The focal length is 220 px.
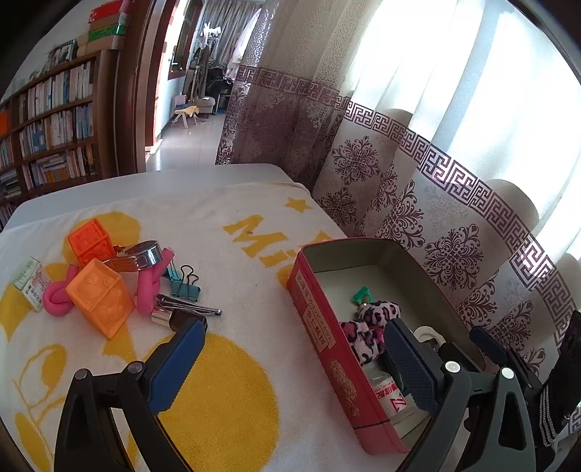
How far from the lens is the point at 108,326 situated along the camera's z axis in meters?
0.156

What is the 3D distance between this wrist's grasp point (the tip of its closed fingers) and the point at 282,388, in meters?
0.107

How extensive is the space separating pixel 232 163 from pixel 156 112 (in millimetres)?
2256

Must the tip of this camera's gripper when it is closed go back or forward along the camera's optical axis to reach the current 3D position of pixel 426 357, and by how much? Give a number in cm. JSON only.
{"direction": "back", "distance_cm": 5.9}

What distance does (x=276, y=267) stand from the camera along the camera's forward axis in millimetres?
298

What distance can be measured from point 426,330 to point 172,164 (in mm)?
2375

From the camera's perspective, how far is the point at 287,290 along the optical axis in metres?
0.275

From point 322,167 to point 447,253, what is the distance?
38.9 cm

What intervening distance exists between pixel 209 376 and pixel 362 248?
0.835ft

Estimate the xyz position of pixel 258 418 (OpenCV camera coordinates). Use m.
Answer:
(-0.032, 0.144, 0.158)

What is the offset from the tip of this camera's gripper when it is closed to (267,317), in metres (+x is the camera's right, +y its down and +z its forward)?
(-0.029, 0.034, 0.110)

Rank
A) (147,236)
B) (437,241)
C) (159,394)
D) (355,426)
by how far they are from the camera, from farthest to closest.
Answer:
(437,241)
(147,236)
(355,426)
(159,394)

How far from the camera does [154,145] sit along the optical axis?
6.572 feet

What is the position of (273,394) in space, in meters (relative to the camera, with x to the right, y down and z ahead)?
(-0.019, 0.130, 0.179)

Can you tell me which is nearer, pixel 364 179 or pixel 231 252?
pixel 231 252

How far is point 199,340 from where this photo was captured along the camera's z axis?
0.327ft

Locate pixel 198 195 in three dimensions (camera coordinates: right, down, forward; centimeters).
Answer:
(-17.8, -11.1, 37.8)

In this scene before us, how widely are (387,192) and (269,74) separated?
0.378 meters

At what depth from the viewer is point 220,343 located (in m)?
0.205

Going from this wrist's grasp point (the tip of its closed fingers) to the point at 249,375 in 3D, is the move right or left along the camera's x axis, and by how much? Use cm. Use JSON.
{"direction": "left", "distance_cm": 4.2}

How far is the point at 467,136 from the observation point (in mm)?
202

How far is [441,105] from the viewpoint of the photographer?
0.263 metres

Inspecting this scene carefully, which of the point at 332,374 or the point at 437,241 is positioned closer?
the point at 332,374

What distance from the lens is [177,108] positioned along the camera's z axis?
95.59 inches

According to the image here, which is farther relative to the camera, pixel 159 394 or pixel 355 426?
pixel 355 426

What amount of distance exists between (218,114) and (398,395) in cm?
457.8

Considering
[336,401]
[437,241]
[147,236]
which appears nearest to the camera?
[336,401]
